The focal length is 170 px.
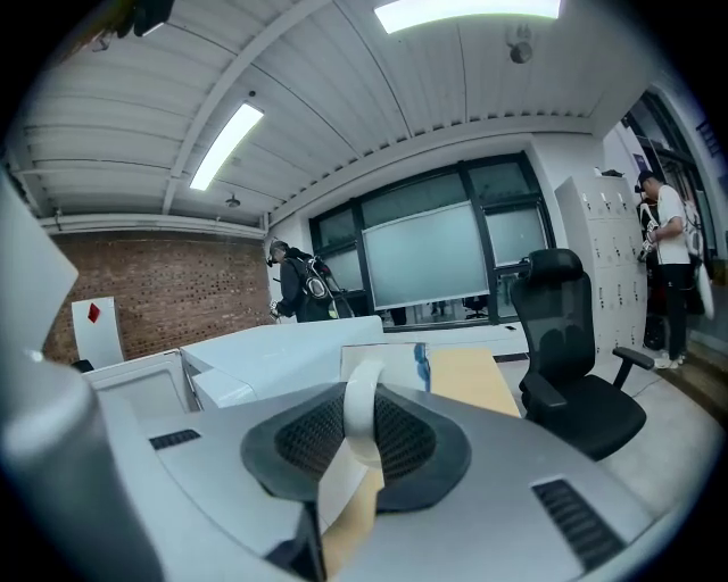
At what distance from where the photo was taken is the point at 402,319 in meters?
2.668

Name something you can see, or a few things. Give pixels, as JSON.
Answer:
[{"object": "red brick wall", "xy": [170, 297]}]

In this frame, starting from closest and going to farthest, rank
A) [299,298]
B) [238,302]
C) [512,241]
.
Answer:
[299,298] < [512,241] < [238,302]

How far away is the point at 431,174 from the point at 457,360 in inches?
102.04

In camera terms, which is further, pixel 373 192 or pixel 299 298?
pixel 373 192

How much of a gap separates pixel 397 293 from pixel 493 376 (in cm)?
217.6

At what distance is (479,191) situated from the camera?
1.867 m

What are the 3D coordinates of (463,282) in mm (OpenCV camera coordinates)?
(1401, -209, 2123)

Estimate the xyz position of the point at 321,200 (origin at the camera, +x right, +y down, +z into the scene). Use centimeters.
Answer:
(-61.6, -157.3, 254.2)

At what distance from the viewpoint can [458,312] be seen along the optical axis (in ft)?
7.378

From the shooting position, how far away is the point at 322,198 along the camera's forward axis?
8.283ft

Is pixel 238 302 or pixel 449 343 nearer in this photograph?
pixel 449 343

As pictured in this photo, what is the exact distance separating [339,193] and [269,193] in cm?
116.2

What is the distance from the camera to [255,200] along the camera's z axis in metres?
2.431

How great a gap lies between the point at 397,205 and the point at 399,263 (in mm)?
920

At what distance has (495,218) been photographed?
1.805 metres

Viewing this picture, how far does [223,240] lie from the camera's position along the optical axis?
2.561 metres

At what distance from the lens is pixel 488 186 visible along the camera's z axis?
5.915ft
